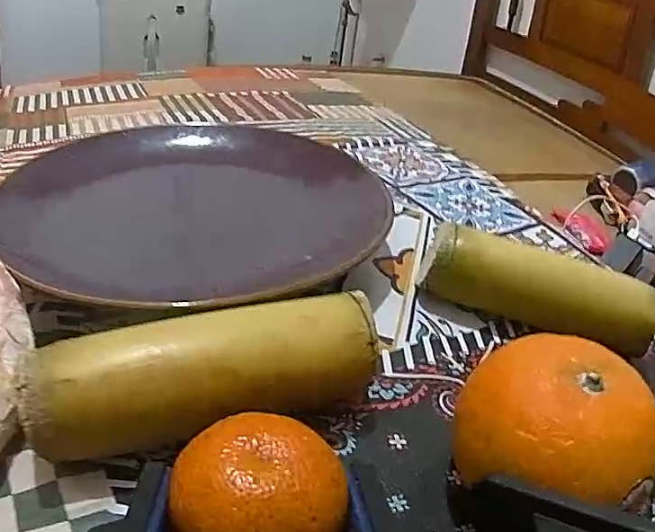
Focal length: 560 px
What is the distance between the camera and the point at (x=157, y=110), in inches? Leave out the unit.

39.4

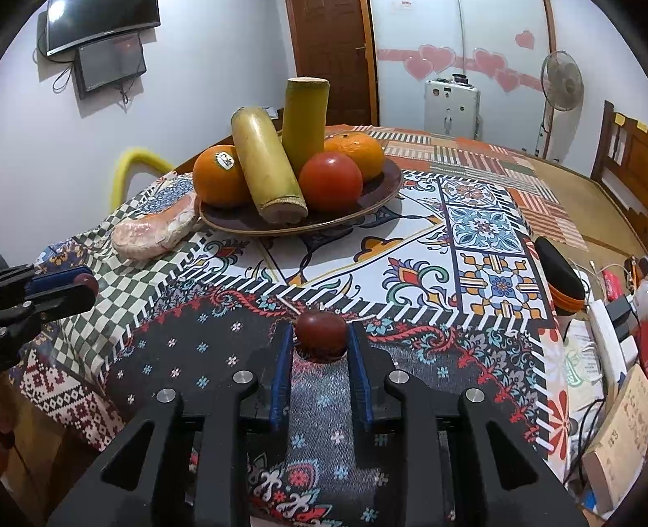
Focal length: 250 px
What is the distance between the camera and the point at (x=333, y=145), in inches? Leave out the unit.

8.2

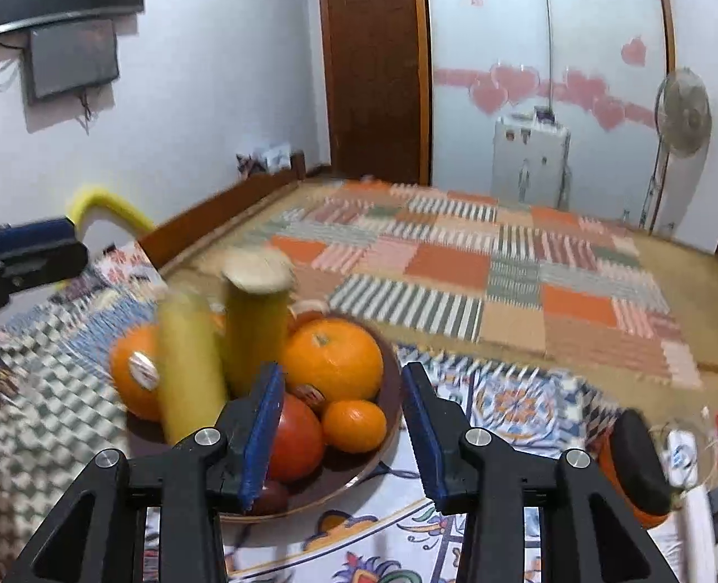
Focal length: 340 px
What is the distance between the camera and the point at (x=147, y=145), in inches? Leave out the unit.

47.9

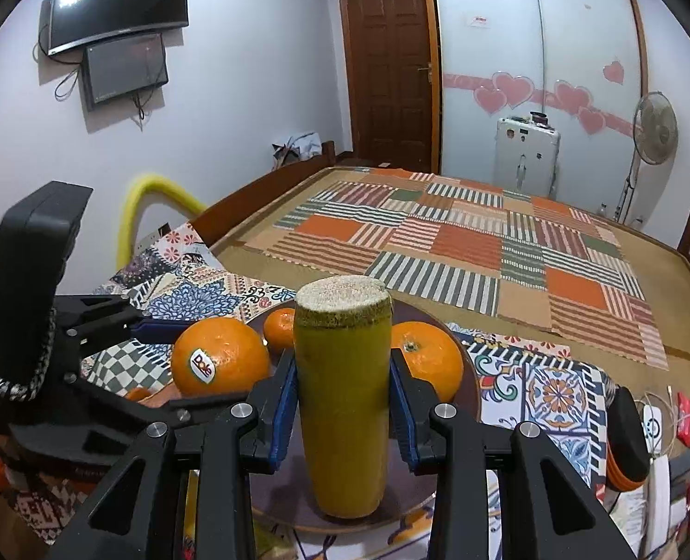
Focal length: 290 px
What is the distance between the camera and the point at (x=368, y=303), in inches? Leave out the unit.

3.5

